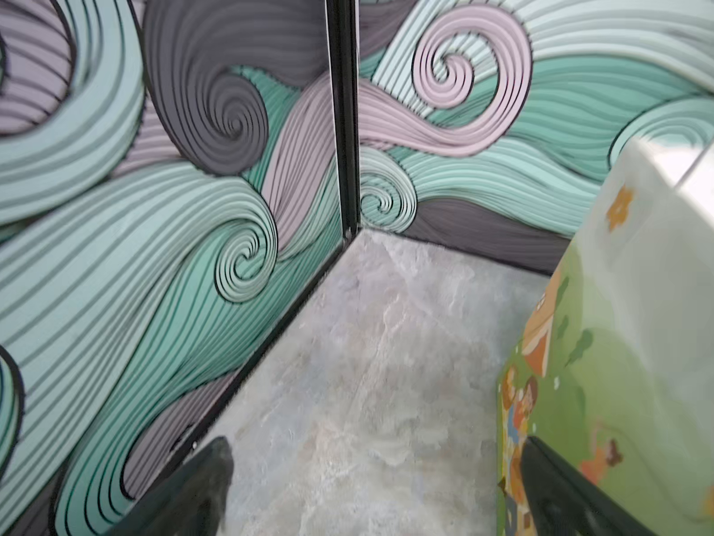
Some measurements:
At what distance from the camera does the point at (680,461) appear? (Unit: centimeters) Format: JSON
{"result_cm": 9.9}

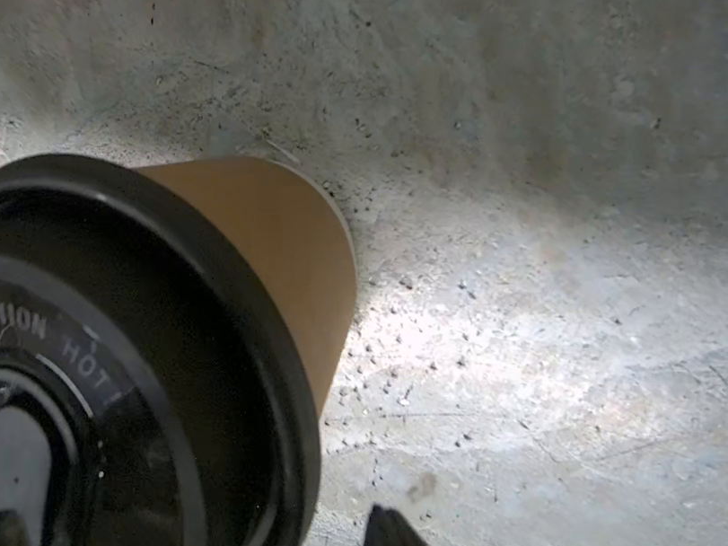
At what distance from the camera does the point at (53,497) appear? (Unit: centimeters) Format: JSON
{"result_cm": 9.1}

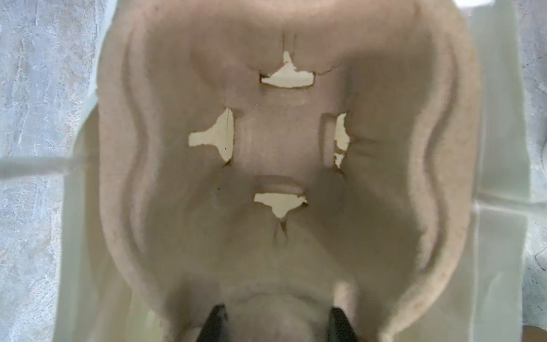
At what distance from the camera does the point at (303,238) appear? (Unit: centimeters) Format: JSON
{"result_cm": 11.2}

